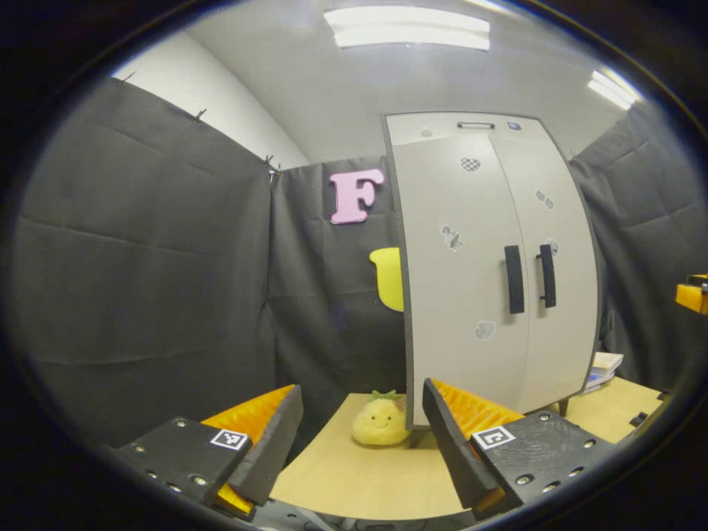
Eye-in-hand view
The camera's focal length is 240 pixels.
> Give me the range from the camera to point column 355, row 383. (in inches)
46.1
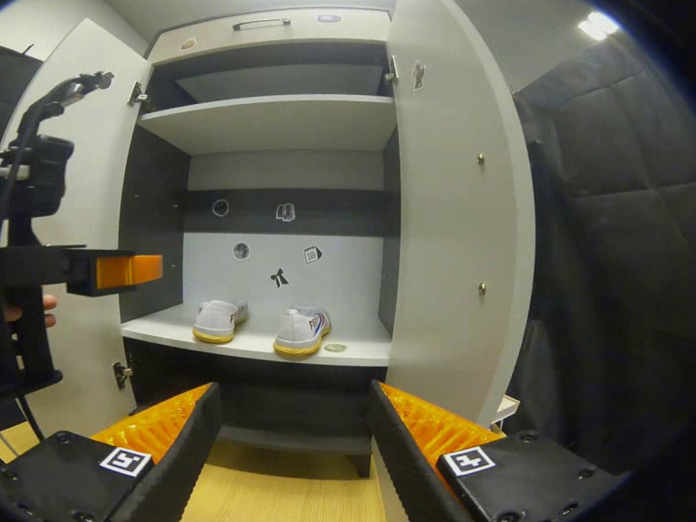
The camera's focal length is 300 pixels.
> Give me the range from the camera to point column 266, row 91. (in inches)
22.9
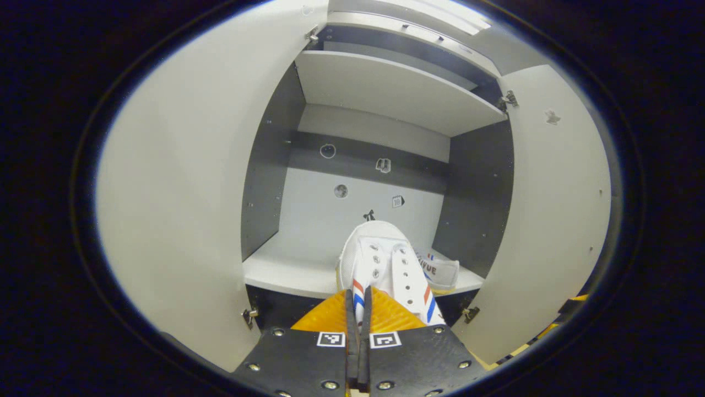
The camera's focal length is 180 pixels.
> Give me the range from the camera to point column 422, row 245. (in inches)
21.9
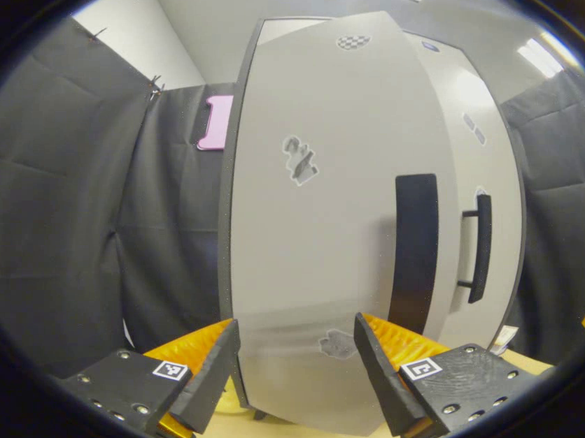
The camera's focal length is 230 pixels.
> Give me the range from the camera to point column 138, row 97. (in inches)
35.5
